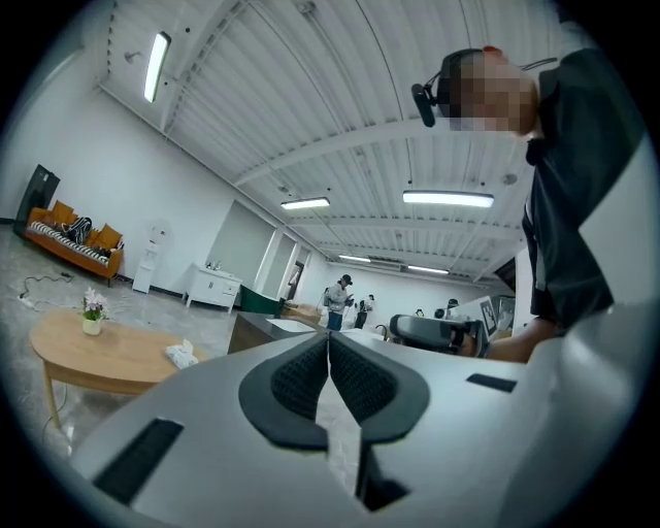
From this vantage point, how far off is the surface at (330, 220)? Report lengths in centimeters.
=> 377.1 centimeters
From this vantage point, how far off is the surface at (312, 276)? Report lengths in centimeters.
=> 563.7 centimeters
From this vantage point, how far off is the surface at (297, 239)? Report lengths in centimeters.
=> 521.5 centimeters
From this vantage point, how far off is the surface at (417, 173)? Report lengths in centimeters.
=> 182.4 centimeters
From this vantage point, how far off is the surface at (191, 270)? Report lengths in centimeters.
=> 253.2 centimeters
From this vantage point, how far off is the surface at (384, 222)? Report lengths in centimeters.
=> 310.1 centimeters
